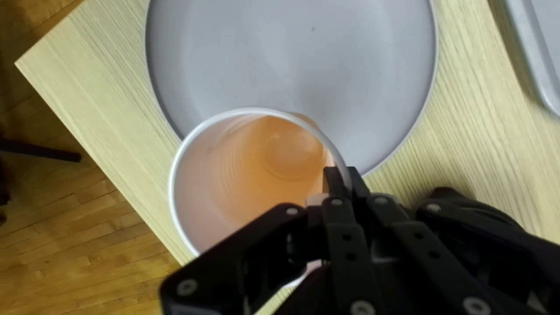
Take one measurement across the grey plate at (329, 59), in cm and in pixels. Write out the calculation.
Physical span ≈ 26.6 cm
Edges: (152, 87), (431, 87)
Span in the image = 431 − 152 = 279 px
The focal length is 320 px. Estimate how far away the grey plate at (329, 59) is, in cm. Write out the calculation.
Depth = focal length × physical span / span in the image = 320 × 26.6 / 279 = 30.5 cm
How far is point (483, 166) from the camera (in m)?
0.307
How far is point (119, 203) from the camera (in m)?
1.325
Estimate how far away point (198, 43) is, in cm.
30.7
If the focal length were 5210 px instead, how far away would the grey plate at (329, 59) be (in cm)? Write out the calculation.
Depth = focal length × physical span / span in the image = 5210 × 26.6 / 279 = 496.7 cm
